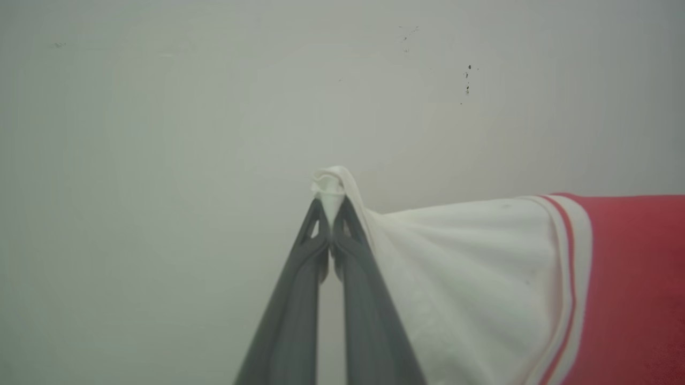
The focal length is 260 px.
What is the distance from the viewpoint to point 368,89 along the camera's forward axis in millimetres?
441
